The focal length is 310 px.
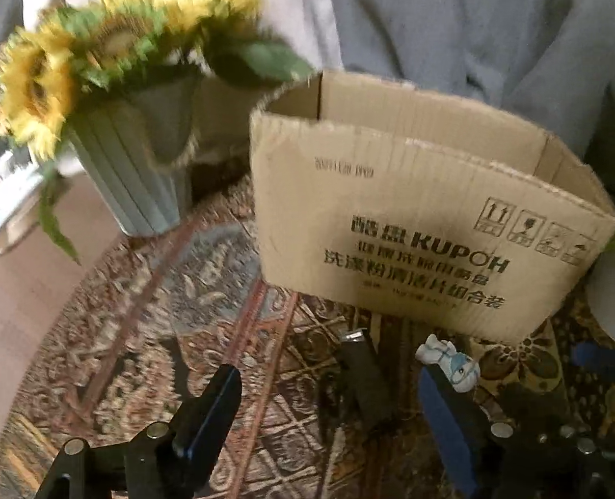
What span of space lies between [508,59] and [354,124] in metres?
0.188

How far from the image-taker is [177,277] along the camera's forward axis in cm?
27.0

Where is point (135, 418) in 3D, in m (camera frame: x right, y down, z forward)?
(-0.125, 0.114, 0.173)

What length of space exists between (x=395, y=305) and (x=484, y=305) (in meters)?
0.069

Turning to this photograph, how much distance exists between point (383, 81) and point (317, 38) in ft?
0.387

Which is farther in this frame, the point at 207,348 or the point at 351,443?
the point at 207,348

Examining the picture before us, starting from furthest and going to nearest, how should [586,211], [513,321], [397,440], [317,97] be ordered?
1. [317,97]
2. [513,321]
3. [397,440]
4. [586,211]

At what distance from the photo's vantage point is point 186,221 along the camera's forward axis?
1.078 ft

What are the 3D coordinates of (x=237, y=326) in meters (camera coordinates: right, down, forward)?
(-0.055, 0.059, 0.234)

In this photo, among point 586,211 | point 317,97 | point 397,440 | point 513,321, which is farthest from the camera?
point 317,97

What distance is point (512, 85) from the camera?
9.82 inches

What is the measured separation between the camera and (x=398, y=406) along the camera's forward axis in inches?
7.38

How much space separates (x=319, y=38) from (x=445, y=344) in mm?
344

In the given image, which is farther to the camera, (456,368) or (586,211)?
(456,368)

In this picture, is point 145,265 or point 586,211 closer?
point 586,211

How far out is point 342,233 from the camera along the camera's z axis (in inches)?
7.76

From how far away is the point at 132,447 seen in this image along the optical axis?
0.061 m

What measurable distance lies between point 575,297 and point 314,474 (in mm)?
334

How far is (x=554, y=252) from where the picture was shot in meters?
0.145

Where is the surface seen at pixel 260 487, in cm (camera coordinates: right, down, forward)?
(-3.1, 14.2, 14.7)

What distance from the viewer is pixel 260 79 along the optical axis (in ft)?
1.057

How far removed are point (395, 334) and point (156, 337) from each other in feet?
0.629

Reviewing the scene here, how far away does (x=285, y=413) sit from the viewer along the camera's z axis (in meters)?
0.185
